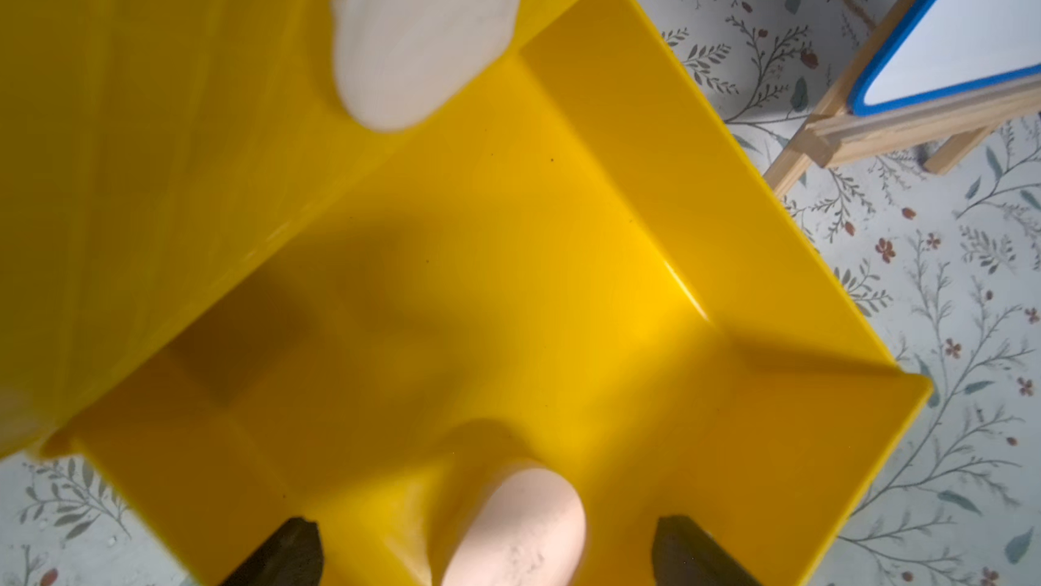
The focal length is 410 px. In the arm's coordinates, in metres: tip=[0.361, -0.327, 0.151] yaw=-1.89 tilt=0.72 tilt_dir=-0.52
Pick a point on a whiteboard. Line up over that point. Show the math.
Whiteboard: at (948, 54)
Going straight down, the gripper lands at: (452, 485)
Error right in the picture ≈ 0.228 m
Error up in the picture ≈ 0.180 m
Picture right, in the arm's axes = (cos(yaw), sin(yaw)) = (cos(-1.89), sin(-1.89)) = (-0.314, -0.949)
Picture up, in the arm's axes = (-sin(yaw), cos(yaw)) = (0.949, -0.314)
Move = error right × picture right + error up × picture up = 0.228 × (-0.314, -0.949) + 0.180 × (0.949, -0.314) = (0.099, -0.273) m
Target = tip + move = (0.361, -0.327) + (0.099, -0.273) = (0.460, -0.600) m
Distance to move = √(0.099² + (-0.273)²) = 0.290 m
Lined up already (within 0.02 m)? 0.290 ≥ 0.02, so no
